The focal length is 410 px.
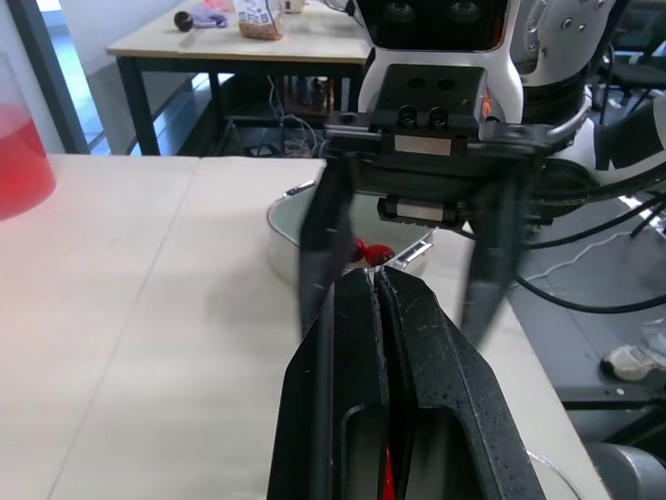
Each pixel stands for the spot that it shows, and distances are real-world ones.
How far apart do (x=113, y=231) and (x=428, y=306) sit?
519 mm

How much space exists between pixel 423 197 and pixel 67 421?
321 millimetres

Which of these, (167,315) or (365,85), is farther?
(167,315)

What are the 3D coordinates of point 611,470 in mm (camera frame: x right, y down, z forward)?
(277, 220, 410)

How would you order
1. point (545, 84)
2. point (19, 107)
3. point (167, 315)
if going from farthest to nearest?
point (19, 107), point (167, 315), point (545, 84)

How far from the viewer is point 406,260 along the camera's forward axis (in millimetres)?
372

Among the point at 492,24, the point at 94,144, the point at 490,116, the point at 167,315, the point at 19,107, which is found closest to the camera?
the point at 492,24

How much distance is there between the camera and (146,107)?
46.10 inches

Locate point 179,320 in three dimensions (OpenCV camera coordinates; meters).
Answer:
(-0.150, 0.067, 0.396)

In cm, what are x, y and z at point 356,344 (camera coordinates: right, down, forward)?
(0.3, 1.5, 6.5)

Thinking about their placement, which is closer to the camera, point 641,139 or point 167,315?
point 641,139

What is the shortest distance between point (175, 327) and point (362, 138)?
313 mm

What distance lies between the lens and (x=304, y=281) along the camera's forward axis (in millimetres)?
142

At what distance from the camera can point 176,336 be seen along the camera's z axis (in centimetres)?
38.0

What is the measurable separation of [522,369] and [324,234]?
12.19 inches

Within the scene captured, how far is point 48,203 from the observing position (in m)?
0.554

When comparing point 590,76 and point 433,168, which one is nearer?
point 433,168

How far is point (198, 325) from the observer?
39.2cm

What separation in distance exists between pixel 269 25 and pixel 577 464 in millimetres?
1253

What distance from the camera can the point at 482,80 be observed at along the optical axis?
14.2cm

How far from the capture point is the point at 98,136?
116.6cm

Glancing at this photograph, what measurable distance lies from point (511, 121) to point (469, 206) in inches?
1.50

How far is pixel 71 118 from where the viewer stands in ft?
3.477
